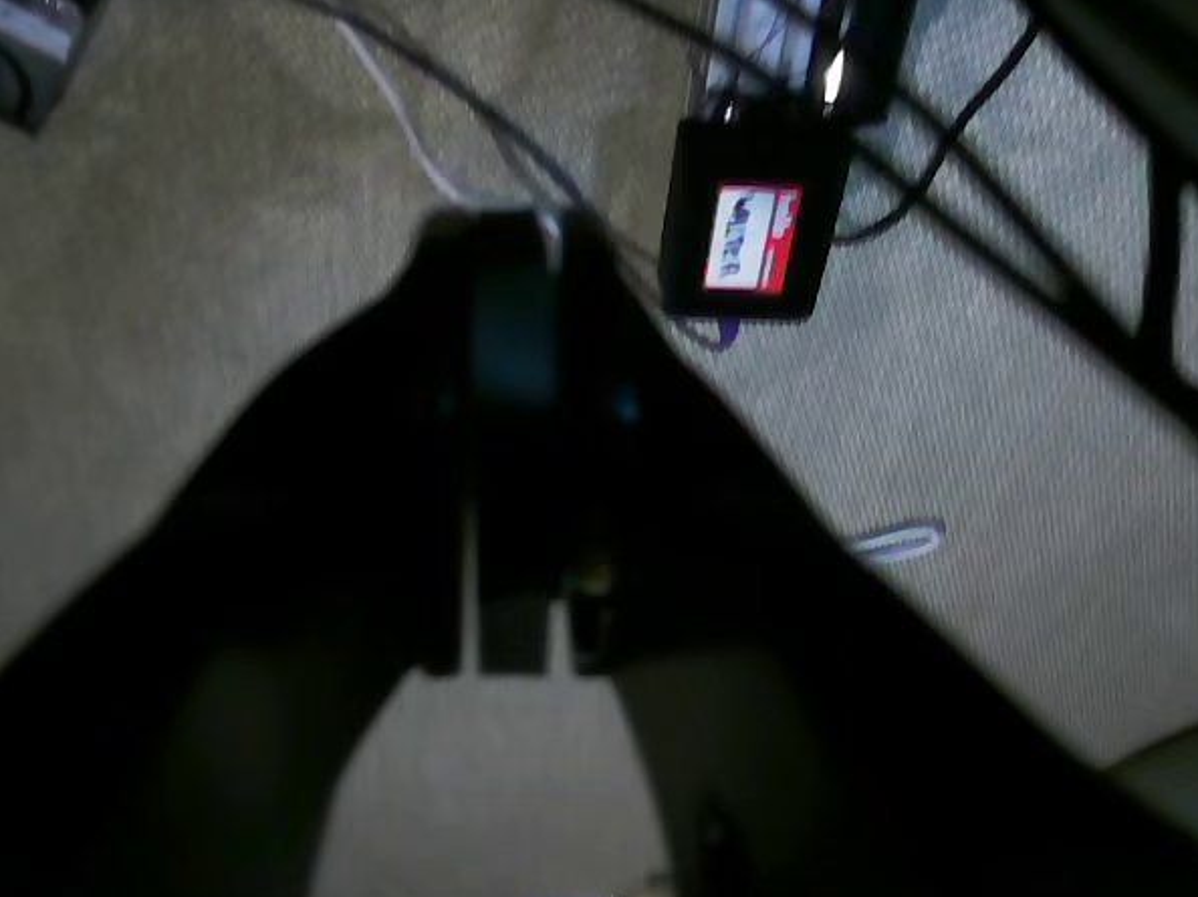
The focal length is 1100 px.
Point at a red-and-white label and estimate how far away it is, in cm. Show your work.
Pixel: (755, 208)
Opposite edges: (743, 291), (760, 185)
Span in pixels = √((760 - 743)² + (291 - 185)²) = 107 px
Actual span ≈ 6.6 cm
Distance from the camera = focal length × actual span / span in pixels = 1100 × 6.6 / 107 = 67.9 cm
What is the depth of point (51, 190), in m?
0.75
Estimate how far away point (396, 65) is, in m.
0.68
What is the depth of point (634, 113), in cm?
69.0
